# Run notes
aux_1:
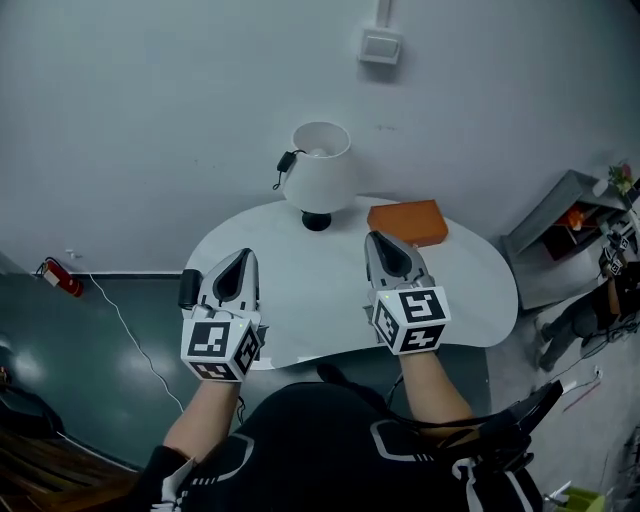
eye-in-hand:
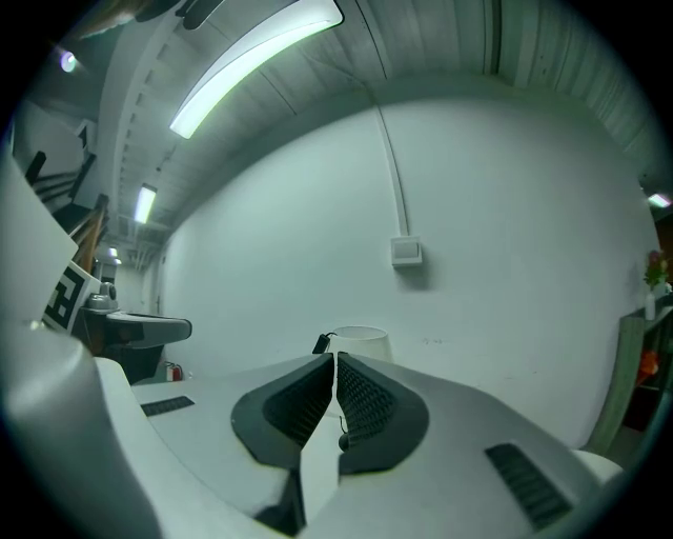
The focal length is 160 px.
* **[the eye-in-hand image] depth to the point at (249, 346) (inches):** 28
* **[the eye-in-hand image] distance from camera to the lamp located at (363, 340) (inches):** 13
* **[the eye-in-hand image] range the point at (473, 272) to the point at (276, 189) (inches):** 38
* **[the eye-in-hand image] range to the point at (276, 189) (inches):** 32
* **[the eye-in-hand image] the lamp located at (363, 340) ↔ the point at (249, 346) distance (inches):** 27
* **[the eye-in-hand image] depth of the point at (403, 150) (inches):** 21
